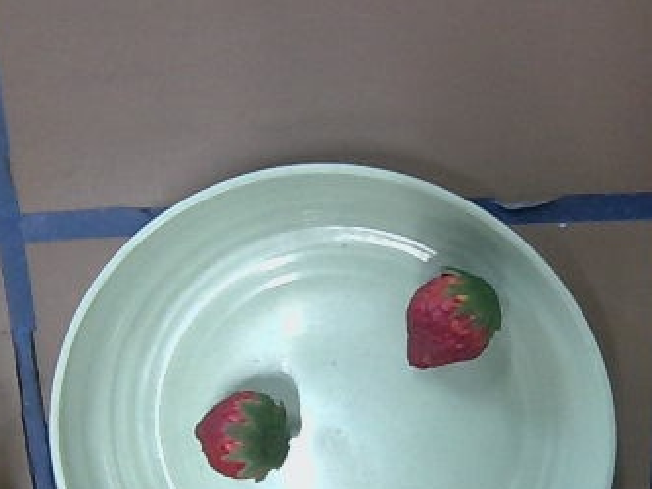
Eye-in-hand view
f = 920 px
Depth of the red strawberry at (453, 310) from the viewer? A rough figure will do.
0.30m
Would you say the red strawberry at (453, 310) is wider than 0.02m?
yes
